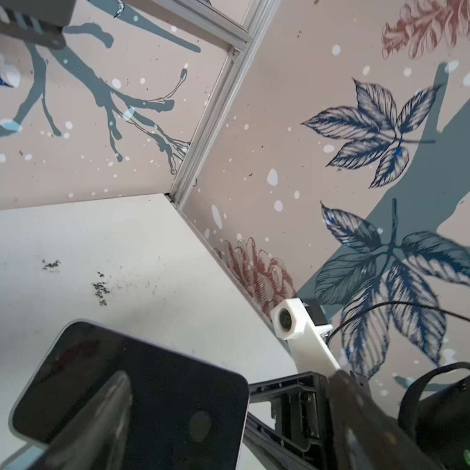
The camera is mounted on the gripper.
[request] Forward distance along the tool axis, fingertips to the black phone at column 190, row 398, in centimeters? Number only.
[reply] 5.7
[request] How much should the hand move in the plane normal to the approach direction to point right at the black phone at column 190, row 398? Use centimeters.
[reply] left: 2.6, down: 9.5
